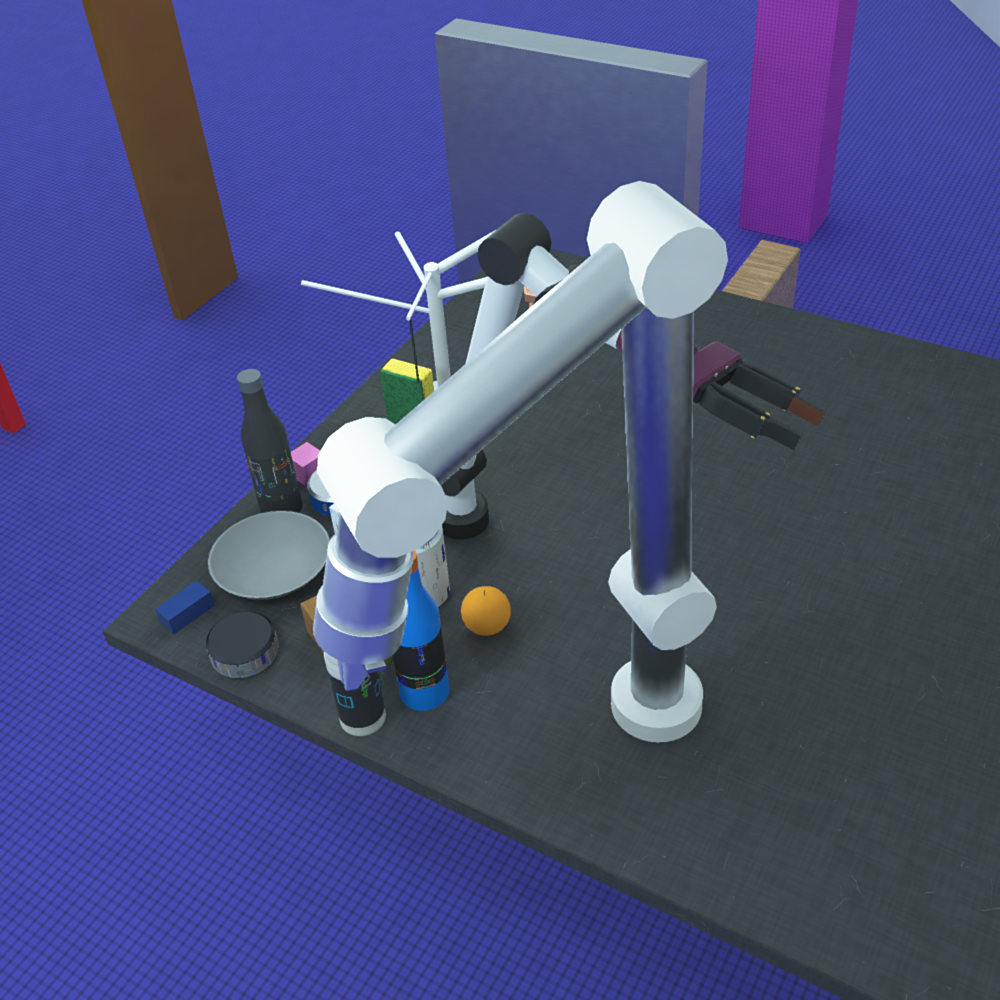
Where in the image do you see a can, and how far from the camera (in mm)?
[242,645], 1453 mm

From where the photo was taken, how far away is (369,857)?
2.04 metres

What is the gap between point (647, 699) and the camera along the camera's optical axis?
1339 millimetres

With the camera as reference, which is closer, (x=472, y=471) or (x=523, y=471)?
(x=472, y=471)

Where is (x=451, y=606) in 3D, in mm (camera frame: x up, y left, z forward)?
(-137, 62, 1527)

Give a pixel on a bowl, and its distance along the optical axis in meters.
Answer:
[269,555], 1.610 meters

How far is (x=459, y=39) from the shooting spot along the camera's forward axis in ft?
9.18

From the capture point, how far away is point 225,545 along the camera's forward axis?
62.89 inches

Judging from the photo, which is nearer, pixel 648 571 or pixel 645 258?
pixel 645 258

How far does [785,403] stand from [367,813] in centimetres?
121.2

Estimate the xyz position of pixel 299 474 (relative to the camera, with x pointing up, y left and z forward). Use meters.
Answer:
(0.037, 0.288, 1.709)

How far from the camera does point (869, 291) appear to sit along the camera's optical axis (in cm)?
321.4

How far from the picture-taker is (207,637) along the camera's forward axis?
1.47 meters

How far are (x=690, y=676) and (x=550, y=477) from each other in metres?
0.43

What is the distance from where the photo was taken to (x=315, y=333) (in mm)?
3222

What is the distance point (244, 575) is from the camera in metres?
1.58

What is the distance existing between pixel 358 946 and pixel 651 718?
0.85 meters

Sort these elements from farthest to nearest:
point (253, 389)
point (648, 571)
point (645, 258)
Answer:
point (253, 389), point (648, 571), point (645, 258)

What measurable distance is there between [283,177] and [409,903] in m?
2.64
